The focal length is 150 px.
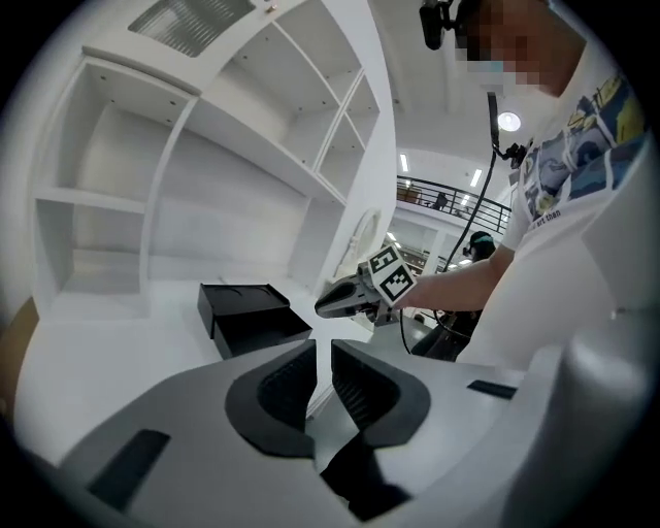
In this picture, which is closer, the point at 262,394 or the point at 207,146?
the point at 262,394

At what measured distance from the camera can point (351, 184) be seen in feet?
2.29

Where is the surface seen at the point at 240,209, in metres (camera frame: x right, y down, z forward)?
(-0.343, -0.214, 0.547)

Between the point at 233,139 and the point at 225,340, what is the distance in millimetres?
512

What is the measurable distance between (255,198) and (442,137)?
4.42m

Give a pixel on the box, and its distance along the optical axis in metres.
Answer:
[249, 314], 0.358 metres

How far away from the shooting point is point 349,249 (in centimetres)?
139.1

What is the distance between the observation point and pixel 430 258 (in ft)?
10.51

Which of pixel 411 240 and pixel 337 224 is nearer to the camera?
pixel 337 224

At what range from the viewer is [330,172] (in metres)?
0.75

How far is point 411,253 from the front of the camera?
3.91m

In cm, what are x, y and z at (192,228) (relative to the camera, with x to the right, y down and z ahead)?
(-46.4, -12.3, 42.6)

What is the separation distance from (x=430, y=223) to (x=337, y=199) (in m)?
3.60

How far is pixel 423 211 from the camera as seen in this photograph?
130.39 inches

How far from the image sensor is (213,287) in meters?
0.38

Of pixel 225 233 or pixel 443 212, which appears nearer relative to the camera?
pixel 225 233

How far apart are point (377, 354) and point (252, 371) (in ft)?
0.22

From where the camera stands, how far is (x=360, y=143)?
615mm
